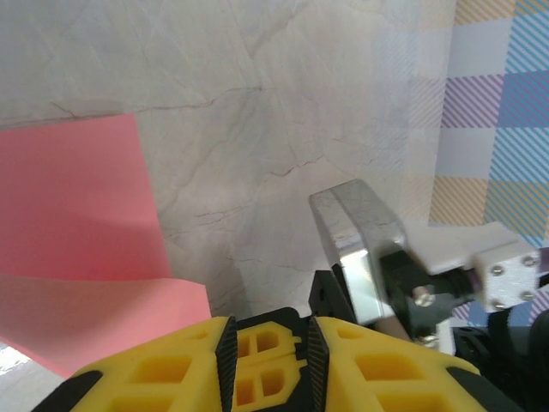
> I need the actual distance from the surface at column 506, row 159 to the surface at column 281, row 204, not the on-screen one. I need it in inches. Digits only.
20.9
> Range to the surface at column 261, row 196? I need it in inches. Digits only.
7.5
> How far back from the lens is the grey metal block seen at column 356, row 232? I need it in inches. Digits only.
4.3
> Need depth of the surface at column 281, row 68 from the camera. I need it in inches. Digits only.
7.4
> How far does the camera sit from the surface at column 432, row 39? I need it in inches. Digits only.
17.5
